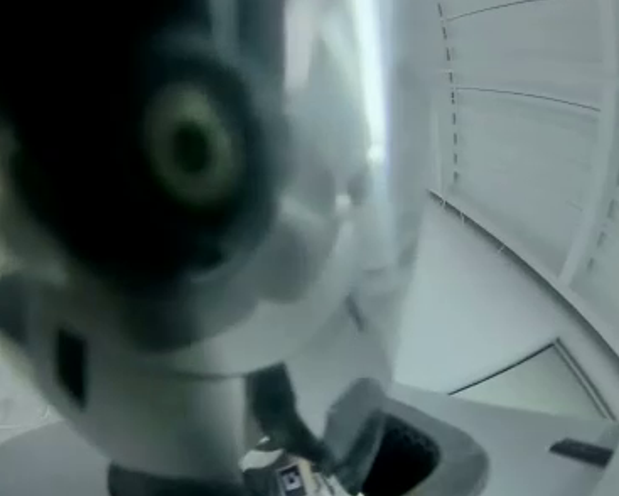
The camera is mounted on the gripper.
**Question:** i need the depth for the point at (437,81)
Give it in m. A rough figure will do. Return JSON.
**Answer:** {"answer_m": 2.4}

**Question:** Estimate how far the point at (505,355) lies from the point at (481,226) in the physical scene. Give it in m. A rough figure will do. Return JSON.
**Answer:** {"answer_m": 1.5}

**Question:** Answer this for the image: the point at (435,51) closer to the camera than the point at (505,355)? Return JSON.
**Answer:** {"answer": false}

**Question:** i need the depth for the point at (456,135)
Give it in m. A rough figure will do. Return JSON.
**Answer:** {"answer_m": 2.7}

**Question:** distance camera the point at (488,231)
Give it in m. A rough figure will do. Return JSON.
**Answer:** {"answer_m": 2.4}

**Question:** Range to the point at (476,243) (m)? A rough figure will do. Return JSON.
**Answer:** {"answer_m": 2.5}

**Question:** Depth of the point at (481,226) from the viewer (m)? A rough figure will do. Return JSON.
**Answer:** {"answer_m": 2.5}

